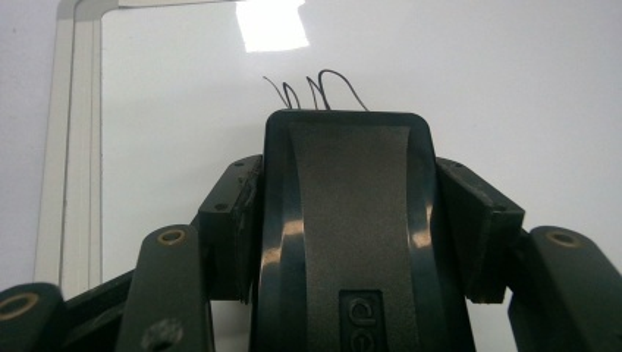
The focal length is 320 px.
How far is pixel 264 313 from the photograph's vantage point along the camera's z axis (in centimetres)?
6.7

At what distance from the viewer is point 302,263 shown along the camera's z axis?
0.072m

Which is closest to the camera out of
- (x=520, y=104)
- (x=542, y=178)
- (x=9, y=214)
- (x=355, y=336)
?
(x=355, y=336)

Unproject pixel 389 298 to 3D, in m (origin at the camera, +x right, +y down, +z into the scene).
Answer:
(0.017, 0.026, 0.068)

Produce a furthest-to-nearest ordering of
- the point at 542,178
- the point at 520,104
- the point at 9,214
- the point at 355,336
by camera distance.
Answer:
the point at 520,104, the point at 542,178, the point at 9,214, the point at 355,336

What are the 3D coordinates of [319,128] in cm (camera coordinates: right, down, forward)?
(0.2, -1.4, 9.1)

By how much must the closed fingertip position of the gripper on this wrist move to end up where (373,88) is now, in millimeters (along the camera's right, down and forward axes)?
(20, -44, 40)

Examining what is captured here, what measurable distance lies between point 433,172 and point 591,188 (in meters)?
0.108

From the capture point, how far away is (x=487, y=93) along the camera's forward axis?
0.161 meters

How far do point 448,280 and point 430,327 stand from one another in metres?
0.012

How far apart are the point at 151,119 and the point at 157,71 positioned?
26mm

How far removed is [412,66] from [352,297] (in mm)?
132

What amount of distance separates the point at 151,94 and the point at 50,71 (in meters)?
0.054

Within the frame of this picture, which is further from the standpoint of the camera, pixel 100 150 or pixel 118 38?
pixel 118 38

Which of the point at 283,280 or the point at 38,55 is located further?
the point at 38,55

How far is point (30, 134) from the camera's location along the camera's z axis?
126mm

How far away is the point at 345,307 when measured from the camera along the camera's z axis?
6.7 cm

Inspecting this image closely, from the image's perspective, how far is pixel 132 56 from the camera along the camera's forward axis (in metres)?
0.140

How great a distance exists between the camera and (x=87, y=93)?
0.127 meters

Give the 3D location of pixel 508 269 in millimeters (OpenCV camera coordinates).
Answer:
(43, 20, 68)

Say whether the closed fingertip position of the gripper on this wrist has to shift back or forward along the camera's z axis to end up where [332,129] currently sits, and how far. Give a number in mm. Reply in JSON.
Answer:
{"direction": "back", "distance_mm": 21}

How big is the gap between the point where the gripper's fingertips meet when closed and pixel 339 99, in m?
0.051

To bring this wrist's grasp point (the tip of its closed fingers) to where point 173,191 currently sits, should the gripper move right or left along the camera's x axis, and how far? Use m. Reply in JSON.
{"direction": "left", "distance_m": 0.060}

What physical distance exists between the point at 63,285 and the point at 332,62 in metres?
0.139

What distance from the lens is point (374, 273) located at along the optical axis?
0.071 m

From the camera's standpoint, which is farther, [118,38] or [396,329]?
[118,38]

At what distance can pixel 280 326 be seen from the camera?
65 mm
